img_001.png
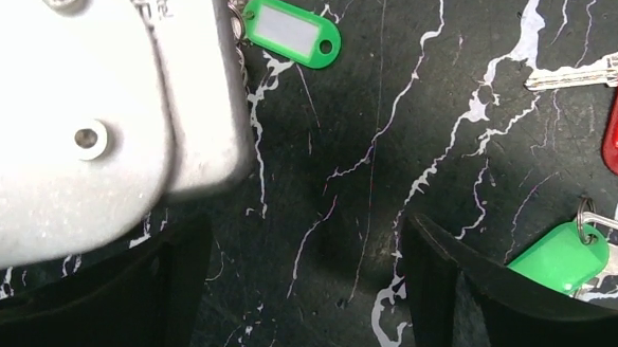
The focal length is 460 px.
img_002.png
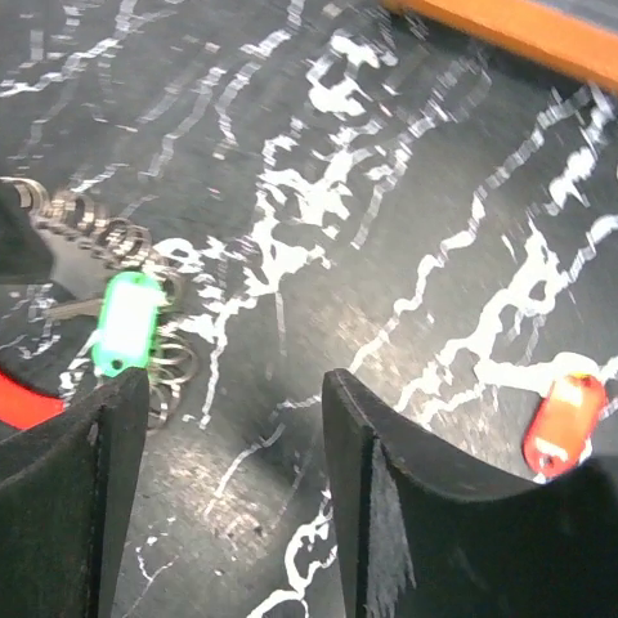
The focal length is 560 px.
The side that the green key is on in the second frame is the left.
